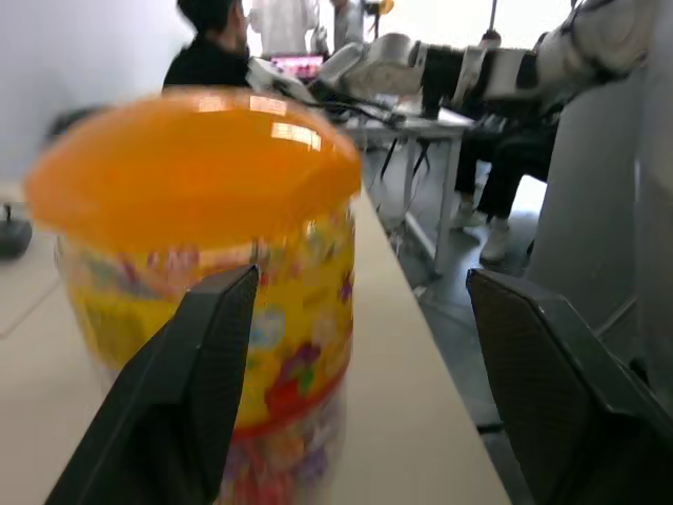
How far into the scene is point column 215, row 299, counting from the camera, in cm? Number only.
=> 7.5
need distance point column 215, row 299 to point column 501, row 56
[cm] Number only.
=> 43.2
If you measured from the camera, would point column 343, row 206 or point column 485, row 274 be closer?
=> point column 485, row 274
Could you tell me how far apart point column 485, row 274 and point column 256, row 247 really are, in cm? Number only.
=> 7.4
